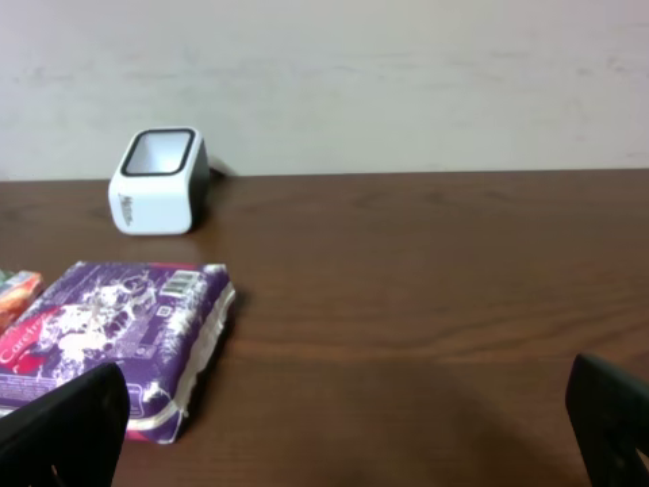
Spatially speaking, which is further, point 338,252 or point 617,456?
point 338,252

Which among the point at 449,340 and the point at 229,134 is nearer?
the point at 449,340

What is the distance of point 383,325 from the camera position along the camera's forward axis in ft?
1.136

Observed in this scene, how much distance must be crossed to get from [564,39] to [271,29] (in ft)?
1.119

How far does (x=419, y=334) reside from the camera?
1.098ft

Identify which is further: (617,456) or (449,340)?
(449,340)

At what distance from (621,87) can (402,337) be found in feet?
1.438

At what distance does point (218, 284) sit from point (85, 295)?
0.088 metres

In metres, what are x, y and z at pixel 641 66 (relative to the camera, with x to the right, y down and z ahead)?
(0.377, -0.210, 0.502)

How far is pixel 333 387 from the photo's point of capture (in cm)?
29.9

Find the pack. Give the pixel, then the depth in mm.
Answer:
(102,344), 263 mm

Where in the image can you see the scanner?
[161, 179]

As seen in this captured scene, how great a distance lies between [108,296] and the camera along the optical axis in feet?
0.988

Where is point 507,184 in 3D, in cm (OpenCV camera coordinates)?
(23.3, -7.5, 54.8)

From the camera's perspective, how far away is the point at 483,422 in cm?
26.7

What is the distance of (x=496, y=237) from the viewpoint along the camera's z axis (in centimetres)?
44.4

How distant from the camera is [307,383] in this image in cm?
30.3

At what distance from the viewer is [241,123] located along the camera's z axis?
57.7 cm
